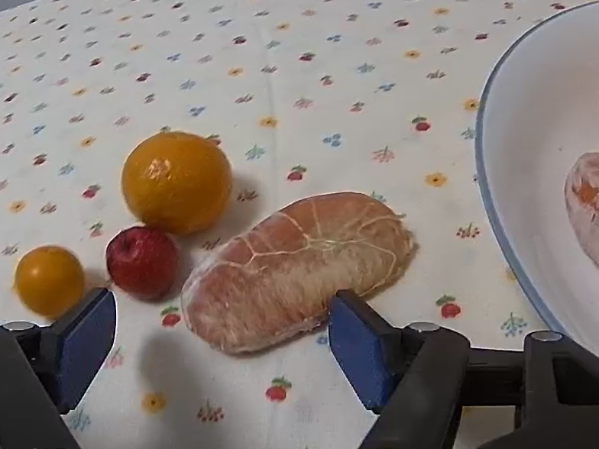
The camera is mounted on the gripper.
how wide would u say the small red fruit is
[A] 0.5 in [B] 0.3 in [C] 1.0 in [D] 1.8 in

[C] 1.0 in

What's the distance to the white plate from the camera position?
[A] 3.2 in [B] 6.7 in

[B] 6.7 in

